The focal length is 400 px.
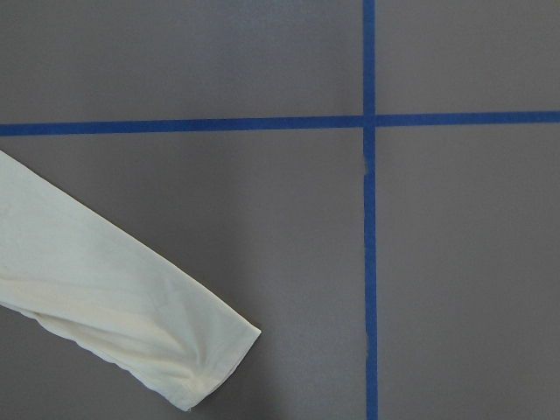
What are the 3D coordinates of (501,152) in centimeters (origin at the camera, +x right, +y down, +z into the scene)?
(18.6, -4.7, 34.2)

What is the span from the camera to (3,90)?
0.342m

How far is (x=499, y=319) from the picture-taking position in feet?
1.145

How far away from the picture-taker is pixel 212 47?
0.339m

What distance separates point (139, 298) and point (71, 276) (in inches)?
2.43

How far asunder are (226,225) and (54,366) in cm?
19.7

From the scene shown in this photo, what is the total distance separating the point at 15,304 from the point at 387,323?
32.0 cm

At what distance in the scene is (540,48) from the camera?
13.26 inches

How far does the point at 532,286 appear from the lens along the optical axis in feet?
1.139

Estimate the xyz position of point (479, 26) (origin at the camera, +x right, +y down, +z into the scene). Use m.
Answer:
(0.165, -0.152, 0.336)

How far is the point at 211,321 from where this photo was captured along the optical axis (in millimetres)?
347

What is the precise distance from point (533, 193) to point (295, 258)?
0.210 metres

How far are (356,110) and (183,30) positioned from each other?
0.524 feet

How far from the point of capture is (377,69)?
33.9cm

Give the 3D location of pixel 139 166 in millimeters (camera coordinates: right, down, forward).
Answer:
(-120, -36, 344)

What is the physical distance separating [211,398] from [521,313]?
0.279 m

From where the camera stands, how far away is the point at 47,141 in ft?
1.127

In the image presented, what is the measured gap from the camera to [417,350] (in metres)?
0.351
